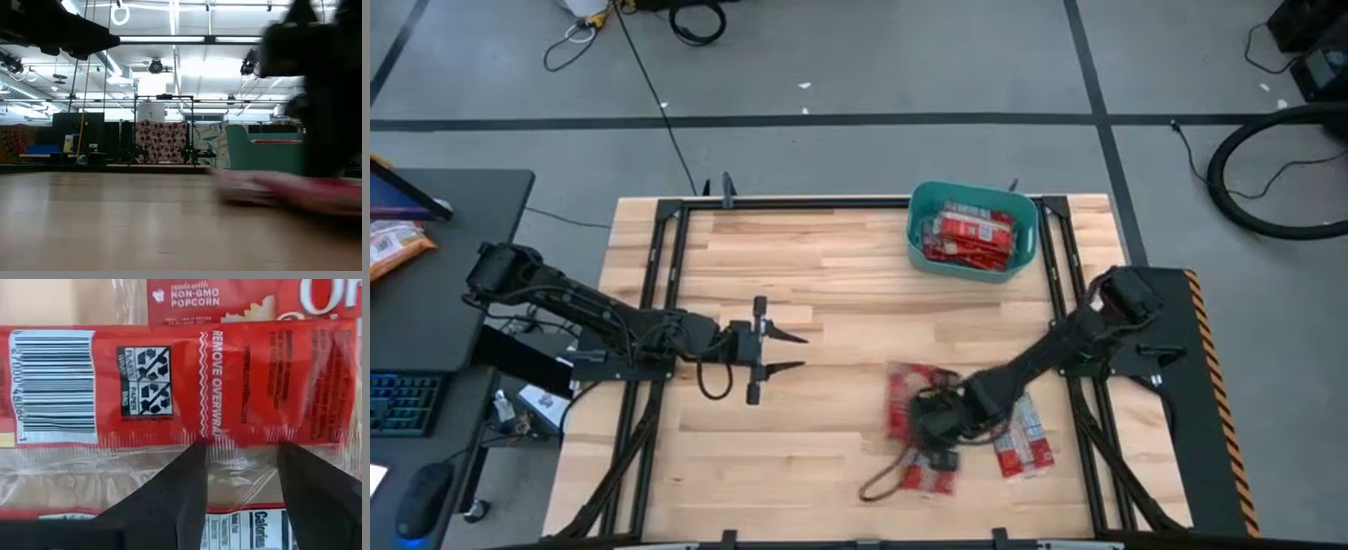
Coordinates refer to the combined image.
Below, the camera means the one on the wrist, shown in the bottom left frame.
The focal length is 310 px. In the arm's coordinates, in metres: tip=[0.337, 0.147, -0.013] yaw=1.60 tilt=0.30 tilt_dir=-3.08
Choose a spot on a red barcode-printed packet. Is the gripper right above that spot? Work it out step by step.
Red barcode-printed packet: at (133, 382)
Spot straight below the gripper: (250, 451)
Error right in the picture ≈ -0.037 m
Error up in the picture ≈ 0.024 m
Picture right, in the arm's axes = (cos(yaw), sin(yaw)) = (cos(1.60), sin(1.60)) = (-0.029, 1.000)
Picture up, in the arm's axes = (-sin(yaw), cos(yaw)) = (-1.000, -0.029)
Move = error right · picture right + error up · picture up = -0.037 · (-0.029, 1.000) + 0.024 · (-1.000, -0.029) = (-0.023, -0.038) m
New position = tip + move = (0.337, 0.147) + (-0.023, -0.038) = (0.314, 0.109) m
Distance to move = √((-0.023)² + (-0.038)²) = 0.044 m
Lined up (within 0.02 m)? 0.044 ≥ 0.02, so no
